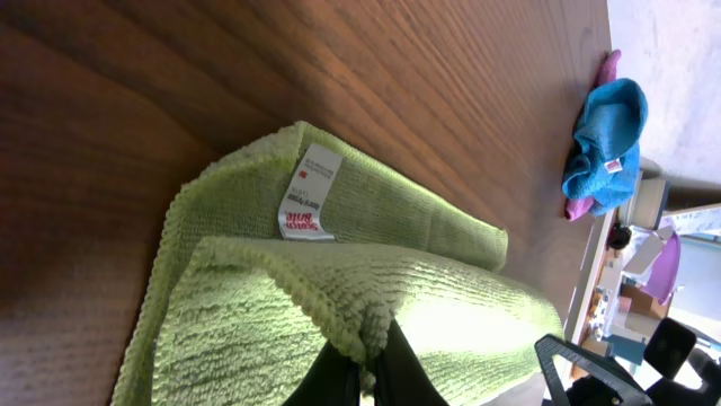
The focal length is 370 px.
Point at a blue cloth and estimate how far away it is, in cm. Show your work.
Pixel: (614, 114)
Endpoints: (592, 212), (624, 79)
Span in pixels = sqrt((624 - 592)^2 + (212 - 79)^2) = 137 px
Physical span: about 19.7 cm
Depth = focal length * physical span / span in pixels = 370 * 19.7 / 137 = 53.2 cm
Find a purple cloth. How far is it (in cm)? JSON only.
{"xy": [577, 204], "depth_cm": 53.4}
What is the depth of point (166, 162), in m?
0.104
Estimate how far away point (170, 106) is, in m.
0.102
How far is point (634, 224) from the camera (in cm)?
113.8
